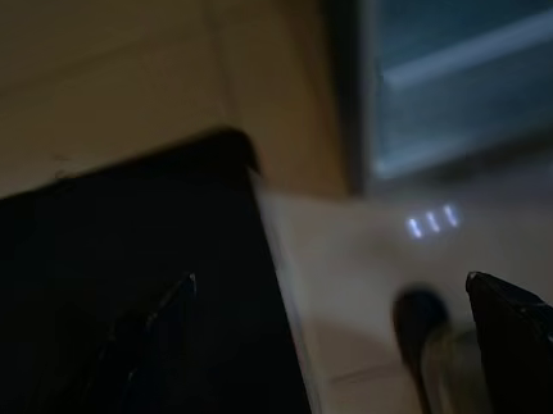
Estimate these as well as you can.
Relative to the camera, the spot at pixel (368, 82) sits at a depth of 350 mm.
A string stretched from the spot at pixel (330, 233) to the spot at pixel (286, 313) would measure 113 mm.
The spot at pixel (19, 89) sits 874 mm from the camera.
